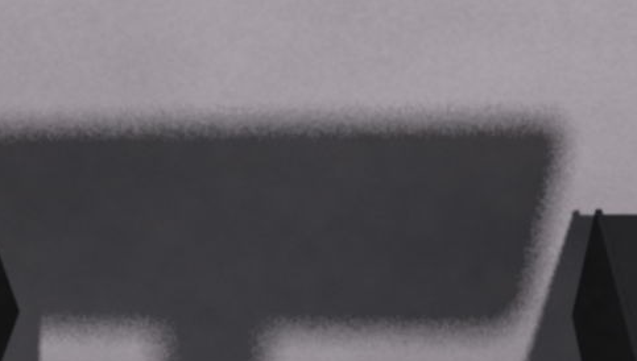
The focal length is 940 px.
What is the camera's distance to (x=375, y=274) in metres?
0.143

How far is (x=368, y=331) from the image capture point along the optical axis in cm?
15.2

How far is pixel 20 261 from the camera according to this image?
0.149m

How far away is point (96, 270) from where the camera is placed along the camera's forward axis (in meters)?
0.149

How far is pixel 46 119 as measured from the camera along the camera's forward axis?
0.424 ft

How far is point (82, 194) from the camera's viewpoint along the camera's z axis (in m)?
0.138

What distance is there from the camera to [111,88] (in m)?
0.124

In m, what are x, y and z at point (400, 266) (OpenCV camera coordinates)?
(0.012, 0.013, 0.141)

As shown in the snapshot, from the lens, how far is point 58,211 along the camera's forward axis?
141mm

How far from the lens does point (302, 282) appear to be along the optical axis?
0.146 metres
